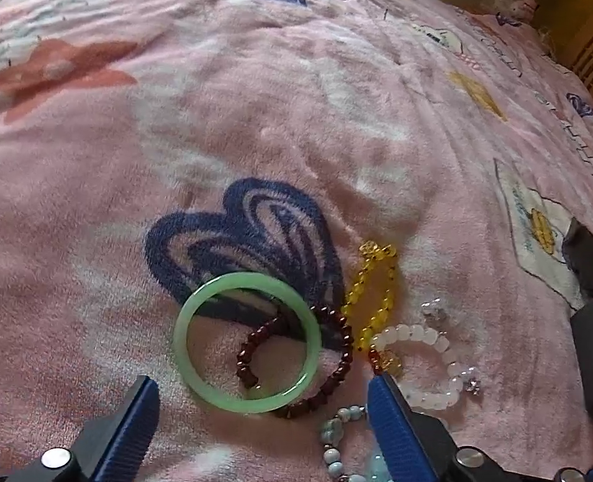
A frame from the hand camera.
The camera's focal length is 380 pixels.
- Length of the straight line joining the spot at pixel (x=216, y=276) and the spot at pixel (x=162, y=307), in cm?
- Roughly 3.5 centimetres.
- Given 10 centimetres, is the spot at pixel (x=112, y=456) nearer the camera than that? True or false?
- True
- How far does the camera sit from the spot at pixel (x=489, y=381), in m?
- The spot at pixel (x=489, y=381) sits about 0.226 metres away.
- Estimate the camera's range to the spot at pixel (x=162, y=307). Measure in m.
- Around 0.185 metres.
